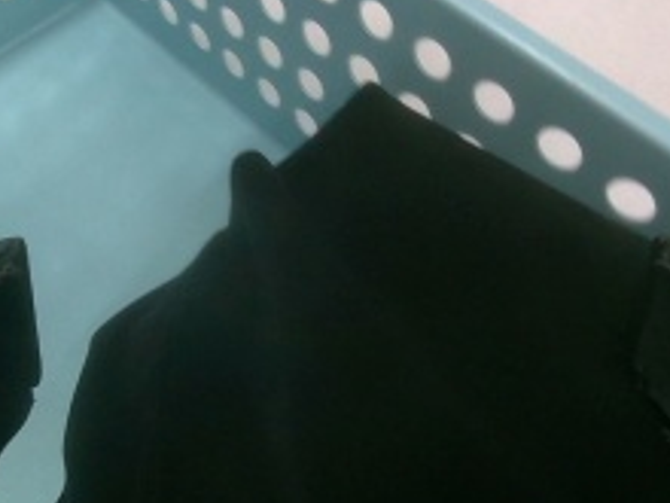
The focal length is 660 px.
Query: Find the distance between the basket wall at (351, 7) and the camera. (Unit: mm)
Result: approximately 139 millimeters
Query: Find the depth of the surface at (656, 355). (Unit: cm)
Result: approximately 9.3 centimeters
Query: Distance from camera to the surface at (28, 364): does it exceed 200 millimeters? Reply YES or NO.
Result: NO
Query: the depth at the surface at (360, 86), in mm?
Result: approximately 146 millimeters
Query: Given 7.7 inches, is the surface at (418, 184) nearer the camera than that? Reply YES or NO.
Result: YES
